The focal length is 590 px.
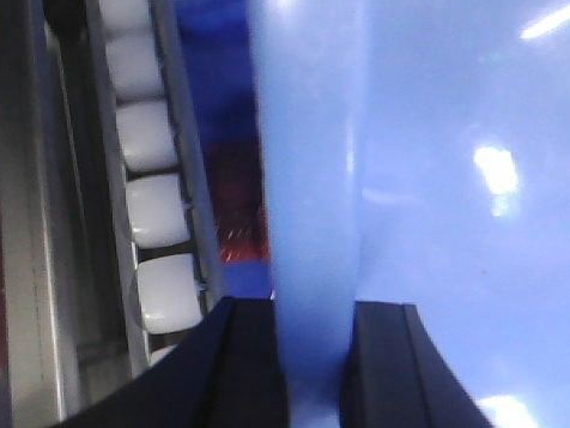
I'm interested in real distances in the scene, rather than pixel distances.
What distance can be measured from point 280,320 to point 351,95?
36 mm

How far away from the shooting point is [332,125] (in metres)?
0.075

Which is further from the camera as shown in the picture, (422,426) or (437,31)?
(437,31)

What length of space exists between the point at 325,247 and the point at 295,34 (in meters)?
0.031

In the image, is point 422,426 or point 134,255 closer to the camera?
point 422,426

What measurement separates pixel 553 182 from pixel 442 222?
0.161ft

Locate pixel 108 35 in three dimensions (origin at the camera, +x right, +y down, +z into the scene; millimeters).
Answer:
(-83, -84, 283)

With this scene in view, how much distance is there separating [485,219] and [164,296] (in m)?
0.136

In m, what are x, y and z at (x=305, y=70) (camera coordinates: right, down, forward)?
(0.003, -0.017, 0.071)

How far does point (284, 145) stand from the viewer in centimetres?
7.7

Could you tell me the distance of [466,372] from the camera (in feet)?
0.803

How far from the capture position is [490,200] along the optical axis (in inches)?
9.47

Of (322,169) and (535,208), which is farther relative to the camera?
(535,208)

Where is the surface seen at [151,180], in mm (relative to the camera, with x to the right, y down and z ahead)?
(-58, -15, 259)

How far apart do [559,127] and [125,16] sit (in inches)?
7.97

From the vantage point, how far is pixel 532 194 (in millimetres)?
242

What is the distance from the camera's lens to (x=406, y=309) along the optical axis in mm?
105

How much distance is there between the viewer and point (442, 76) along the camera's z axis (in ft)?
0.747

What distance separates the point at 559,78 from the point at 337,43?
0.202 metres

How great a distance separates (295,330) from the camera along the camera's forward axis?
9.0cm

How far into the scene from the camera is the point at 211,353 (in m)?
0.090
